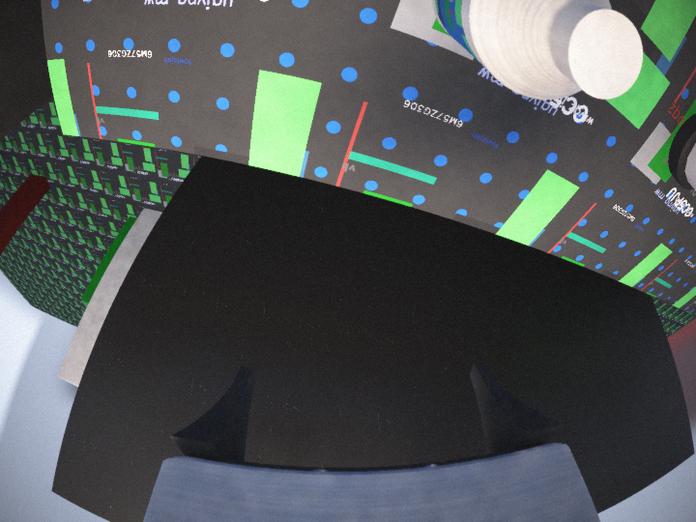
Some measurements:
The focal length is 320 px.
To point right at the bottle at x=544, y=36, the image-frame shift for the gripper is up.
To point right at the spot at pixel x=633, y=139, the image-frame shift for the gripper is up.
The bottle at x=544, y=36 is at a depth of seven centimetres.
Lining my fingers up with the bottle at x=544, y=36 takes a sideways move of six centimetres to the right.
The distance separating the spot at pixel x=202, y=345 from the fingertips is forty-two centimetres.
The photo places the spot at pixel x=331, y=352 at a depth of fifty-two centimetres.
